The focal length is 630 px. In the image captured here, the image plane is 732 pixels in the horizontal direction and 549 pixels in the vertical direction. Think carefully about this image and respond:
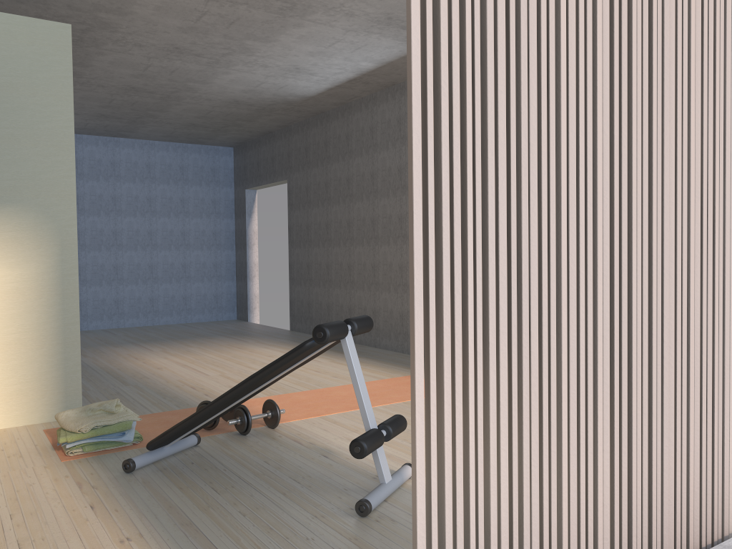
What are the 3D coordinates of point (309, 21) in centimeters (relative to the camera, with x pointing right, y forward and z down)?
(-42, 471, -188)

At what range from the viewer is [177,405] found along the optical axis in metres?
4.39

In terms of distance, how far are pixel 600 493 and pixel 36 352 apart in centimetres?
362

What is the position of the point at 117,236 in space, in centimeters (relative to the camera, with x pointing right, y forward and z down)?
(-361, 921, -56)

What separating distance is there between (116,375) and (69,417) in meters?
2.15

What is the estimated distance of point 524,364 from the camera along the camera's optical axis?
1.27m

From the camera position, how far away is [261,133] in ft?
29.6

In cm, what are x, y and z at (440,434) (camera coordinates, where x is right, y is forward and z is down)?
(14, 118, 30)

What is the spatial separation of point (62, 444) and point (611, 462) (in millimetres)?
2869

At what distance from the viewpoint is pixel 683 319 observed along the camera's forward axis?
1590 millimetres

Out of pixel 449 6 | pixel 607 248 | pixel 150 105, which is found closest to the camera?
pixel 449 6

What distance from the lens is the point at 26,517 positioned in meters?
2.53

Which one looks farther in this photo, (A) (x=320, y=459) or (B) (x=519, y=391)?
(A) (x=320, y=459)

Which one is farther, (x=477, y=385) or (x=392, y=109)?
(x=392, y=109)

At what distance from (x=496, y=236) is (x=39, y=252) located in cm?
354

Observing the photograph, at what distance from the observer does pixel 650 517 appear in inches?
60.6

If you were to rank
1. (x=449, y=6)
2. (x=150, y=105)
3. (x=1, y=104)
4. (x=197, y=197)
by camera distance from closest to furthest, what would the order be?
1. (x=449, y=6)
2. (x=1, y=104)
3. (x=150, y=105)
4. (x=197, y=197)

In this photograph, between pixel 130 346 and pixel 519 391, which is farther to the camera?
pixel 130 346

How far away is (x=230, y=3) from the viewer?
435 cm

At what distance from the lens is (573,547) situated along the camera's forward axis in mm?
1368

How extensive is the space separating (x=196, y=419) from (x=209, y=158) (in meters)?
7.64

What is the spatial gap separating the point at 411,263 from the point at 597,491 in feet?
2.35

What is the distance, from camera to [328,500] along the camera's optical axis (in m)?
2.66
